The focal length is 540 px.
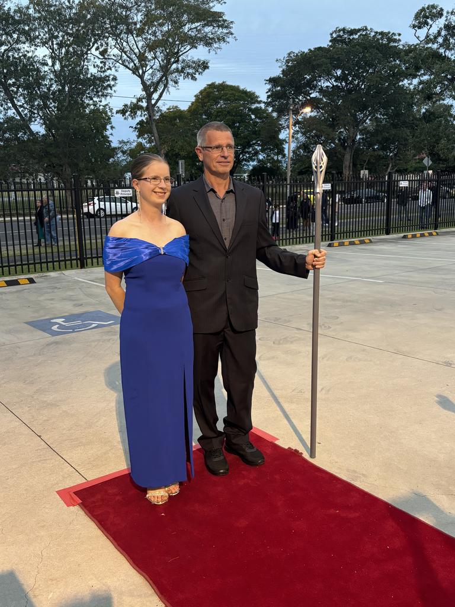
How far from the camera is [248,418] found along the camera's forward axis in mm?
3471

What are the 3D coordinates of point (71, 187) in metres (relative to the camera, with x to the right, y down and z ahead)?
(-3.74, -2.80, 13.07)

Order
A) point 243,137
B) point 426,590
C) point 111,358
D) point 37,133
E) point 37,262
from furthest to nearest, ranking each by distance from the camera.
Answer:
point 243,137 → point 37,133 → point 37,262 → point 111,358 → point 426,590

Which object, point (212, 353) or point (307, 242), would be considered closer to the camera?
point (212, 353)

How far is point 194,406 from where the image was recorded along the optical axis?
345 cm

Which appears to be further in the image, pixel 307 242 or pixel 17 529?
pixel 307 242

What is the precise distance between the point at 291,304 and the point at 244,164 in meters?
49.2

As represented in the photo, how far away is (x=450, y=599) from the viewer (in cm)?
227

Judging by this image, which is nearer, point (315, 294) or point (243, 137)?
point (315, 294)

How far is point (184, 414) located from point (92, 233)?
73.5 feet

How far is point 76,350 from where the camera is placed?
6043 mm

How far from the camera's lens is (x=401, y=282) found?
9953mm

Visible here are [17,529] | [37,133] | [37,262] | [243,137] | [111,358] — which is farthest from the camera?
[243,137]

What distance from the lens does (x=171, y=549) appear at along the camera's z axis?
8.57 feet

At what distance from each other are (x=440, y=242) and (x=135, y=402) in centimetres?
1617

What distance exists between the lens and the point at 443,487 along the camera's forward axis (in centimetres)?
315

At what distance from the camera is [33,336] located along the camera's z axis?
6711 millimetres

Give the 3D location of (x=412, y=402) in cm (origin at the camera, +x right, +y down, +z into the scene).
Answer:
(149, 80, 439)

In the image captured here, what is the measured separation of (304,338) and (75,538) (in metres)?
4.09

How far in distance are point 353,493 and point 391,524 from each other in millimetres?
322

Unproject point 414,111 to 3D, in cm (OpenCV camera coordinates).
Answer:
(1591, -1631, 4625)

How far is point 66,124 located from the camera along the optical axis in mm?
34375

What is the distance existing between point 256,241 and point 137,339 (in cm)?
99
